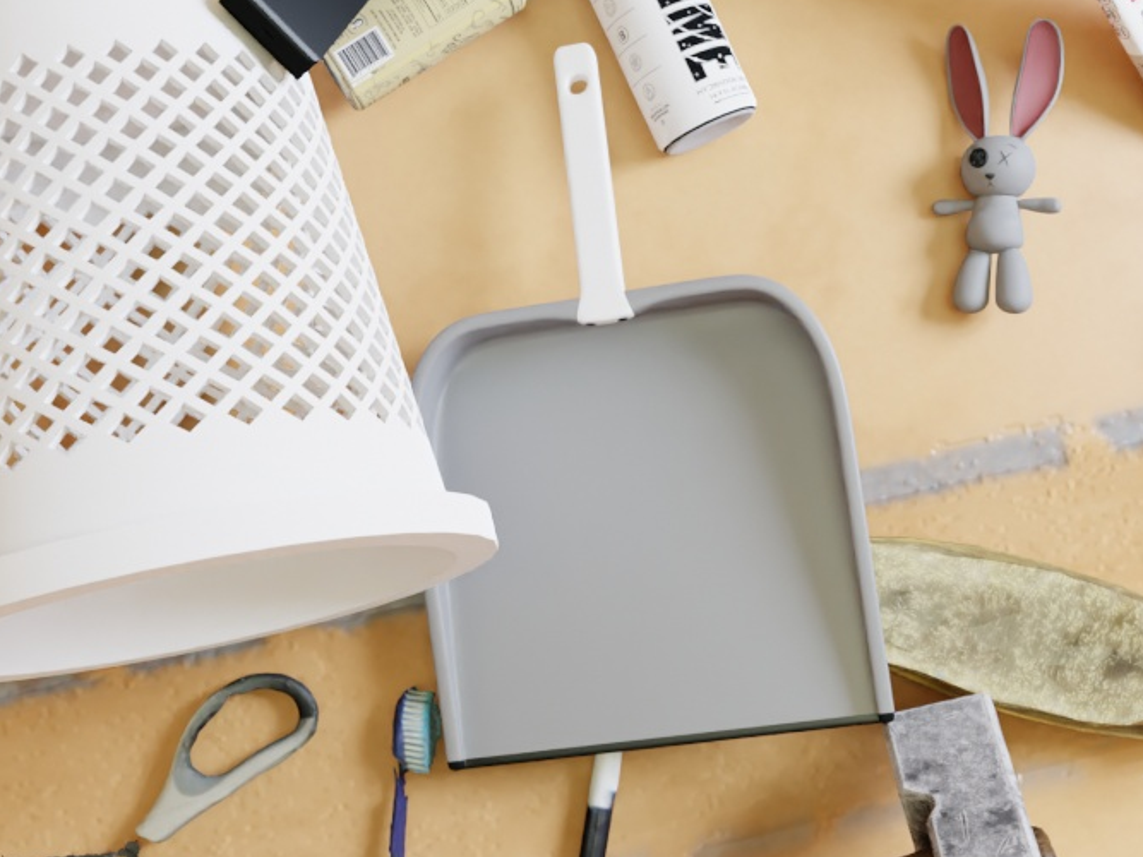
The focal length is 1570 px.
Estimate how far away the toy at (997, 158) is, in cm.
60.8
